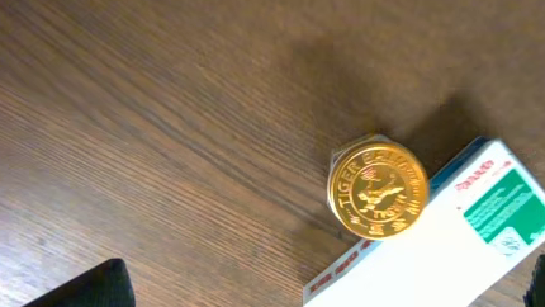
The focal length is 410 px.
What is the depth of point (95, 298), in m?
0.08
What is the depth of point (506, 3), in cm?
21.6
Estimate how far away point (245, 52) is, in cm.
21.4
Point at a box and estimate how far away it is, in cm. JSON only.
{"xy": [404, 280], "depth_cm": 18.8}
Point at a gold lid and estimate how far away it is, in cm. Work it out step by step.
Location: (377, 182)
Endpoints: (338, 218), (416, 160)
Size in the image = sqrt((416 - 338)^2 + (218 - 160)^2) = 97 px
Actual size: about 3.9 cm
Distance from the camera = focal length * actual size / size in the image = 410 * 3.9 / 97 = 16.5 cm
